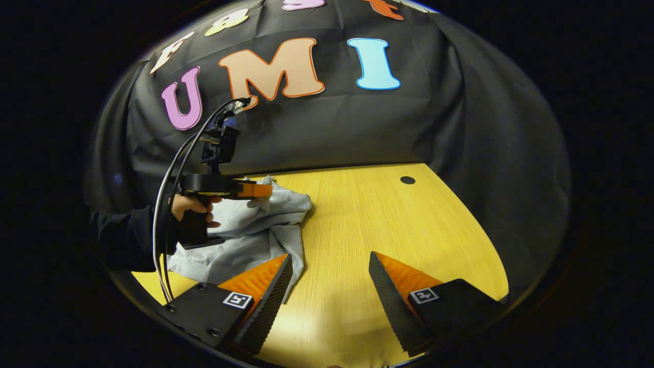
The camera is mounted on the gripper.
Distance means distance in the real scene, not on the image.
Q: Measure how far the spot at pixel 280,291 and the spot at pixel 456,232 are from each other.
A: approx. 413 millimetres
Q: is the spot at pixel 361,279 nearer to camera compared to the spot at pixel 456,232
A: yes
Q: Where along the depth axis is the spot at pixel 280,291, counting from the camera?
A: approx. 98 millimetres
Q: Along the viewing direction, how far away is the spot at pixel 295,146?
A: approx. 608 millimetres
Q: How much distance separates the camera from the spot at pixel 328,145?
A: approx. 604 millimetres
Q: how far away is the spot at pixel 389,233 from the spot at pixel 361,279
A: approx. 141 millimetres
